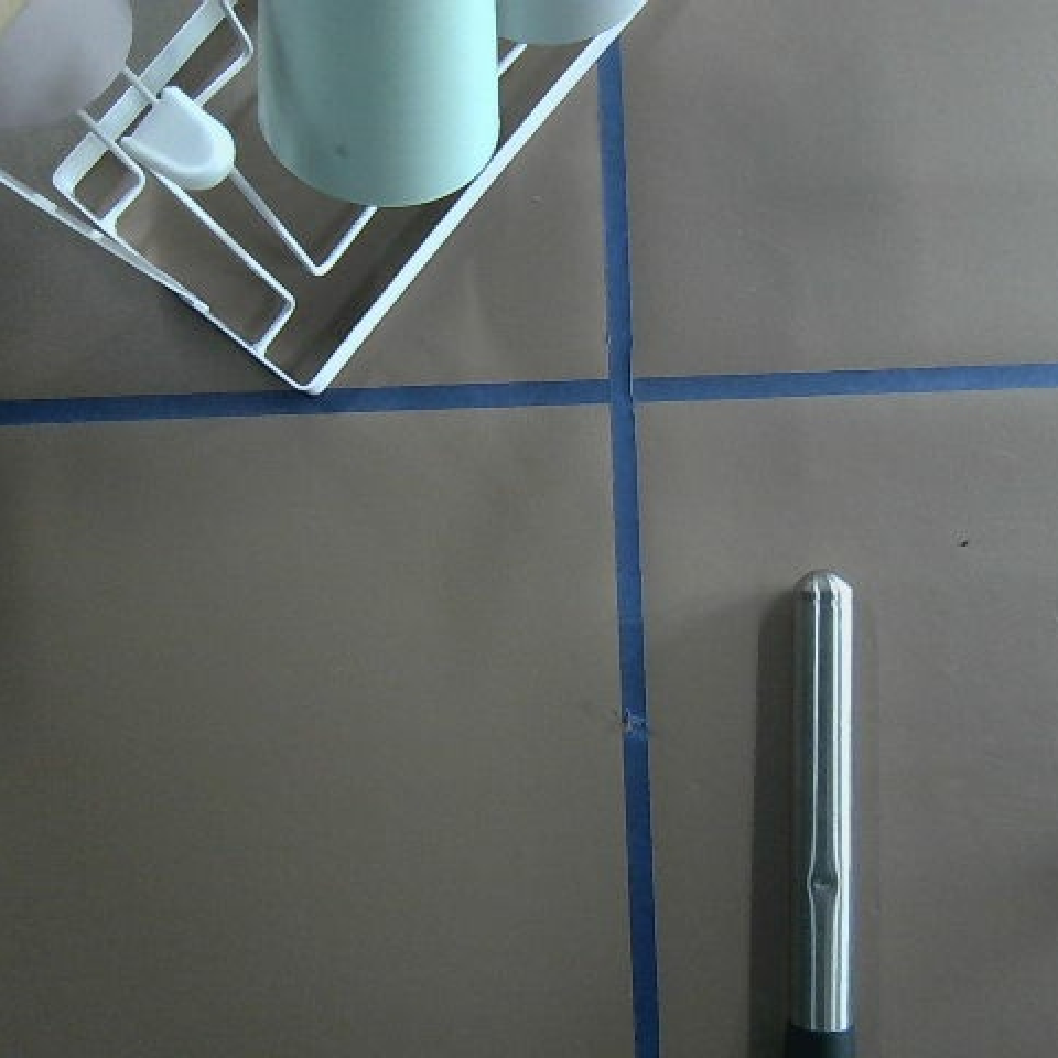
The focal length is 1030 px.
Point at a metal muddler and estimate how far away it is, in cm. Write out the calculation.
Location: (821, 882)
Endpoints: (794, 814), (851, 814)
Apparent size = 851 − 794 = 57 px
Actual size ≈ 2.2 cm
Distance from the camera = focal length × actual size / apparent size = 1030 × 2.2 / 57 = 39.8 cm
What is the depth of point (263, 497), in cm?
40.7
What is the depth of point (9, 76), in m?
0.304
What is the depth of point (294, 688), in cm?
40.5
